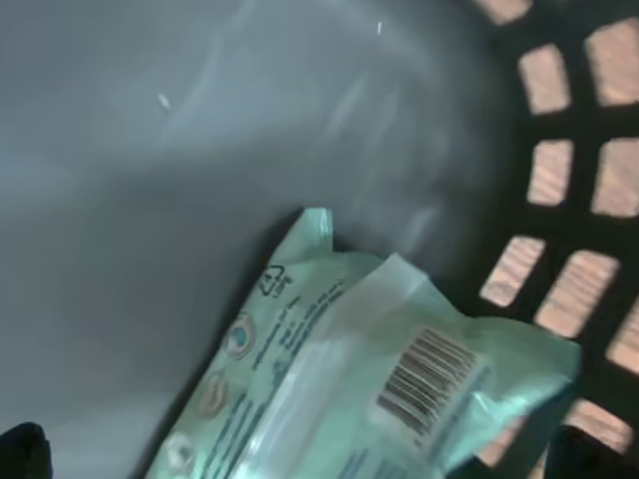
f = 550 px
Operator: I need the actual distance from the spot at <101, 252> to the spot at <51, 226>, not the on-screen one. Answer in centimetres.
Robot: 1.6
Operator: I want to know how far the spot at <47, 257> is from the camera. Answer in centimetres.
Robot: 15.4
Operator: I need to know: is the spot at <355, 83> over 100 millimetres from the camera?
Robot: Yes.
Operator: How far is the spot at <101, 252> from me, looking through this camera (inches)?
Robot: 6.2
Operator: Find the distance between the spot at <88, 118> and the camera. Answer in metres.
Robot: 0.152
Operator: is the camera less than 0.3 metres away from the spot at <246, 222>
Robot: Yes.
